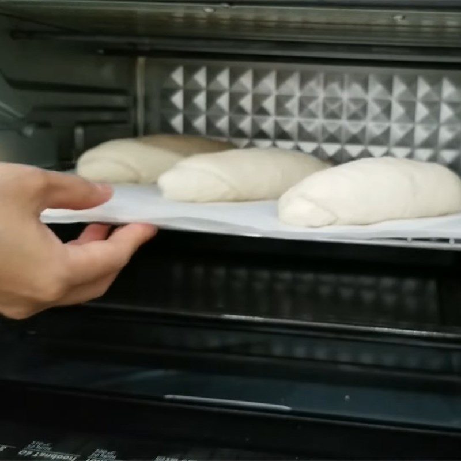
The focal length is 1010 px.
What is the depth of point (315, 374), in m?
0.815
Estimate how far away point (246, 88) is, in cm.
113.7
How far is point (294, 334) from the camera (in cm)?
86.6
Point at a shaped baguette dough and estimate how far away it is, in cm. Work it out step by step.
Pixel: (238, 175)
Opposite edges: (158, 184), (328, 165)
Size in pixels = sqrt((328 - 158)^2 + (184 - 165)^2) = 171 px
Real size ≈ 15.5 cm
Distance = focal length * real size / size in pixels = 1010 * 15.5 / 171 = 91.5 cm
